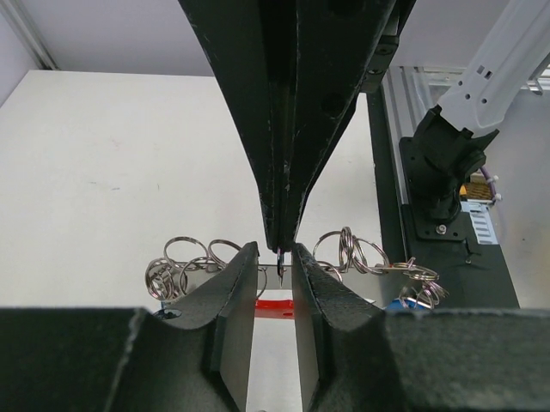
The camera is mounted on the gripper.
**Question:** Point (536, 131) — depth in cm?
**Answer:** The depth is 59.9 centimetres.

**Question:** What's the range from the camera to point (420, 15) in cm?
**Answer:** The camera is 61.6 centimetres from point (420, 15).

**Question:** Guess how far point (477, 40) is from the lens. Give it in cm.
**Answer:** I'd estimate 64.7 centimetres.

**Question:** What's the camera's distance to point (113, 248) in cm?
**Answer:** The camera is 47.8 centimetres from point (113, 248).

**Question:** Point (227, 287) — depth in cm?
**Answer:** Somewhere near 9.4 centimetres.

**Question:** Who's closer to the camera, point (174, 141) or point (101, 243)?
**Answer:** It's point (101, 243).

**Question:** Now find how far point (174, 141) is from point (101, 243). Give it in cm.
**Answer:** Around 21.3 centimetres, point to point.

